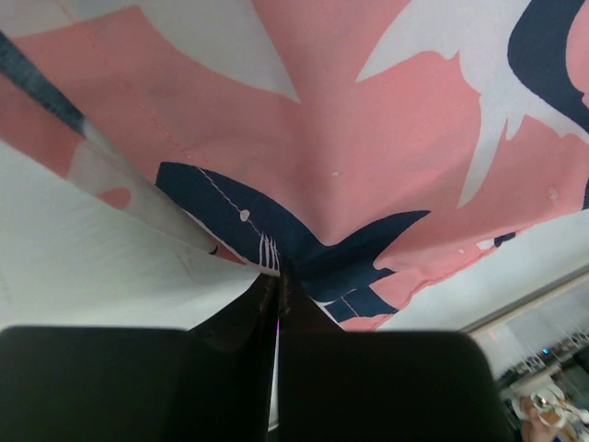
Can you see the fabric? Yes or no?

Yes

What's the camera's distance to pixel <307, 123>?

~103 mm

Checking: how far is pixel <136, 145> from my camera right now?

~89 mm

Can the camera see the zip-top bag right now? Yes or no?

No

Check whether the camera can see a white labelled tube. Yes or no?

No

